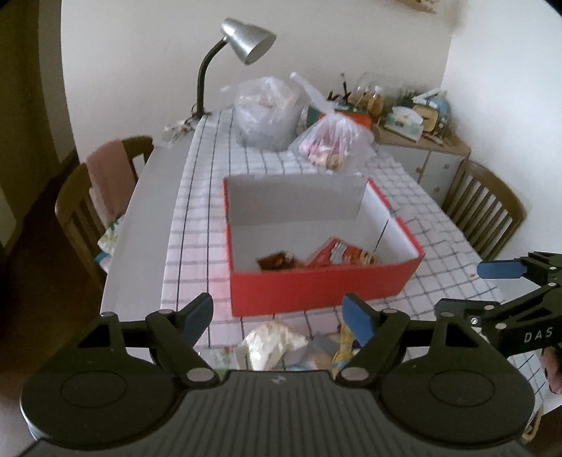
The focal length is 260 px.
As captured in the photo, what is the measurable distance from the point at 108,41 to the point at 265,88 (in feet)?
2.363

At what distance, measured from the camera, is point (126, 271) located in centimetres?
40.2

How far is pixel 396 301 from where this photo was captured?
16.16 inches

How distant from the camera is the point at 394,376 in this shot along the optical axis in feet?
0.181

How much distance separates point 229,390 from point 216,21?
3.724ft

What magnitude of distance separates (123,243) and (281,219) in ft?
1.048

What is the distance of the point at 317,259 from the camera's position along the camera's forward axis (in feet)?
1.440

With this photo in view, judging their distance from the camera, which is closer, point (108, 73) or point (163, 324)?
point (163, 324)

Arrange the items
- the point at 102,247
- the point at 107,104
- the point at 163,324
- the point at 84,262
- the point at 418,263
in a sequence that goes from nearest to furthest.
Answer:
the point at 163,324, the point at 418,263, the point at 84,262, the point at 102,247, the point at 107,104

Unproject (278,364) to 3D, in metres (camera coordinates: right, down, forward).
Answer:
(0.001, 0.173, 0.320)

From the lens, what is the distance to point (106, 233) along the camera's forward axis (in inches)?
28.24

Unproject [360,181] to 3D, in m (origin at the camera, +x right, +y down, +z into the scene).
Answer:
(0.162, -0.103, 0.496)

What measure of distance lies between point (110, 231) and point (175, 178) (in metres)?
0.323

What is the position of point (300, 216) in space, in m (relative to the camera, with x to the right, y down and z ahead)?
(0.045, -0.036, 0.528)

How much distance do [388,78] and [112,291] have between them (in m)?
1.330

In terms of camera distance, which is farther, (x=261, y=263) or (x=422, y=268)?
(x=422, y=268)

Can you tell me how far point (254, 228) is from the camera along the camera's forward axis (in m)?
0.510

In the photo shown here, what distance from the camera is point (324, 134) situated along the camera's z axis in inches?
26.85

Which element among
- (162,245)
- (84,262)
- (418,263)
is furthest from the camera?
(84,262)

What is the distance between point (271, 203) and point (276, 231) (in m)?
0.056

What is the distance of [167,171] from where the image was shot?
2.135ft

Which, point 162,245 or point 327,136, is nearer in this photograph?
point 162,245

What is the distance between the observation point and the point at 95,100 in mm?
819
